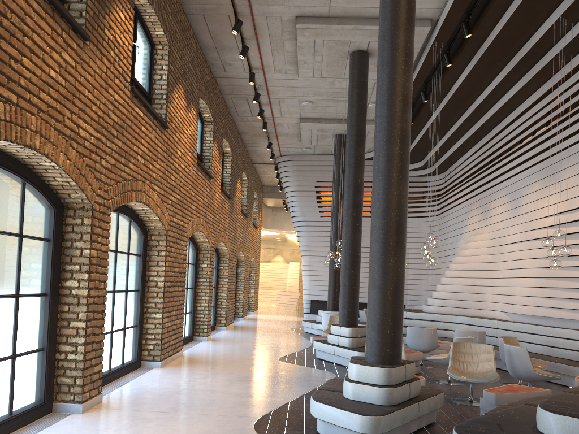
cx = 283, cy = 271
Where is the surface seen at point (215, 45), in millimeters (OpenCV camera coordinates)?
(-1352, -4484, 9910)

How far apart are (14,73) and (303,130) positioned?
11526 millimetres

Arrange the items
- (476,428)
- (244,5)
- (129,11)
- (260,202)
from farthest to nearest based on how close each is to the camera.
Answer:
1. (260,202)
2. (244,5)
3. (129,11)
4. (476,428)

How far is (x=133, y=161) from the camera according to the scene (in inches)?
257

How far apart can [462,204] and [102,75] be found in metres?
10.9

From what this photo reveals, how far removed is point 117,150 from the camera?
5961 millimetres

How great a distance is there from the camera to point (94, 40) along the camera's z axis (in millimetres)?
5230

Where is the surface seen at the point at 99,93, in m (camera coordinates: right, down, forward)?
(-2.00, -1.92, 5.40)

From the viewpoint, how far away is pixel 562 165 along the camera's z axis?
8.38 metres

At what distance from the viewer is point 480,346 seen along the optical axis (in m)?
6.99

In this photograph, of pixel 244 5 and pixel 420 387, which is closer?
pixel 420 387

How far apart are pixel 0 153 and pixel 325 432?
3.86 meters

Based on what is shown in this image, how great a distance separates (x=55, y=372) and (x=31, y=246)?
4.60 feet

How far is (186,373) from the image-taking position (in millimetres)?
7826

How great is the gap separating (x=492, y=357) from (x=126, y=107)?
5811 mm

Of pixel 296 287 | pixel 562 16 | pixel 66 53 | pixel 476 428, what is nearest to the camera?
pixel 476 428

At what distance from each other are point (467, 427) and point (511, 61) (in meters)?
8.04

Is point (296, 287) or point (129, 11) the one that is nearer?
point (129, 11)

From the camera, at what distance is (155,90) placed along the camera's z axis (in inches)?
311

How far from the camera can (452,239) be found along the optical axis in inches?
578

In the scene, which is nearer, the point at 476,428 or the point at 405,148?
the point at 476,428

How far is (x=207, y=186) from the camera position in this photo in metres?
11.2

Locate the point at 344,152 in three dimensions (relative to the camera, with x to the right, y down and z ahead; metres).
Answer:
(1.82, -3.55, 14.93)
